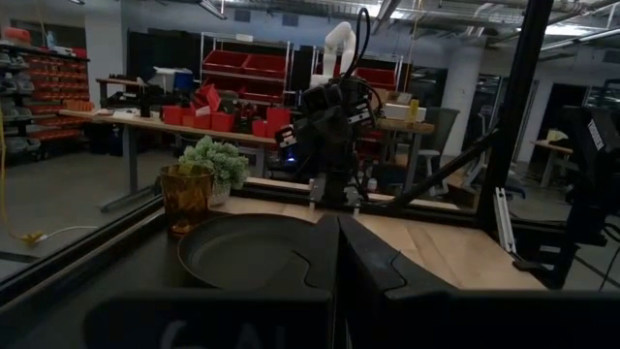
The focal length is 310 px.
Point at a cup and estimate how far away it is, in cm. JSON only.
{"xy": [186, 180], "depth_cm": 51.1}
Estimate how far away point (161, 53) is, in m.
4.52
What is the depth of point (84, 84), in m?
4.24
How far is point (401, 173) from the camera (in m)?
2.58
